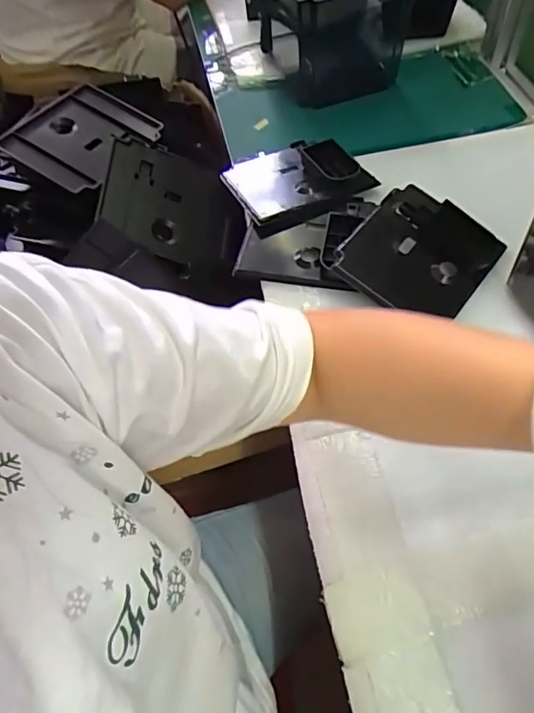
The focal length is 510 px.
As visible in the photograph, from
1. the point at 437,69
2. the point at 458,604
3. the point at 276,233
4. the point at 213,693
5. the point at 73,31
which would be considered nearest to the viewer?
the point at 213,693

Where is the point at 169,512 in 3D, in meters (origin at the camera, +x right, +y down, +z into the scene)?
(-0.058, 0.093, 0.303)

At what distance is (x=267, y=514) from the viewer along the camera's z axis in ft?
2.10

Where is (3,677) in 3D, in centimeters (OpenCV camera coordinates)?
(-9.9, 12.1, 18.9)

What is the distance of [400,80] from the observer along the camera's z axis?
0.79 m

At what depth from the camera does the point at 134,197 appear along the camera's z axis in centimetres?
61.9

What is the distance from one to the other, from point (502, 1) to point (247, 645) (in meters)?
0.90

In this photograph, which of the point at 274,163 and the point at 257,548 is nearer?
the point at 257,548

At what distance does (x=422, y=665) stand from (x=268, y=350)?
0.25m

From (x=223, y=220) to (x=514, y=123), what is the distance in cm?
41.1

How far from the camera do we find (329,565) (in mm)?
399

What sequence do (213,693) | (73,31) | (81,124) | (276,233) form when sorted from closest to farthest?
(213,693) → (276,233) → (81,124) → (73,31)

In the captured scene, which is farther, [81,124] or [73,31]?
[73,31]

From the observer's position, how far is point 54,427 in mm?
226

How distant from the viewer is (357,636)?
1.200 ft

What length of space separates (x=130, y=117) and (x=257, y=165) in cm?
17.2

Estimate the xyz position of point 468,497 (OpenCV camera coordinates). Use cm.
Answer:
(16.2, 11.3, 40.7)

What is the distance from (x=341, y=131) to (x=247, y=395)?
2.049 ft

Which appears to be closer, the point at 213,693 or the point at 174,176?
the point at 213,693

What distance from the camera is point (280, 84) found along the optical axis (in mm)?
806

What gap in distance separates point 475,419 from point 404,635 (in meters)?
0.18

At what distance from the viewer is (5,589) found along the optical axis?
0.647 feet

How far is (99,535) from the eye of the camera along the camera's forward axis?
0.23 m
